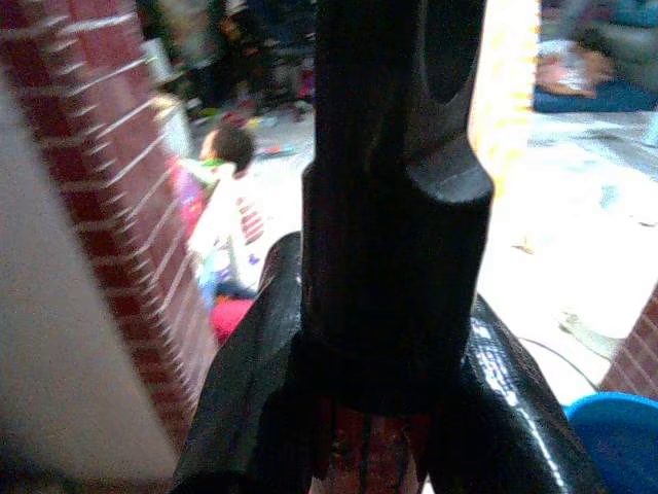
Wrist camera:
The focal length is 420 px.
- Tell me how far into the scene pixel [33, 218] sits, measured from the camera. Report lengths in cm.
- 48.6cm, roughly.
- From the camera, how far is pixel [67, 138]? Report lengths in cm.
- It's about 41.9cm away.
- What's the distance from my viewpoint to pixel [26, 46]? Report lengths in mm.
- 371mm, roughly.
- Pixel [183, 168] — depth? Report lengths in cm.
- Its depth is about 92.6cm.
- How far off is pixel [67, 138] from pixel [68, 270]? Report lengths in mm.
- The distance is about 190mm.
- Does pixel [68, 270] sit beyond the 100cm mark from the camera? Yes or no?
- no
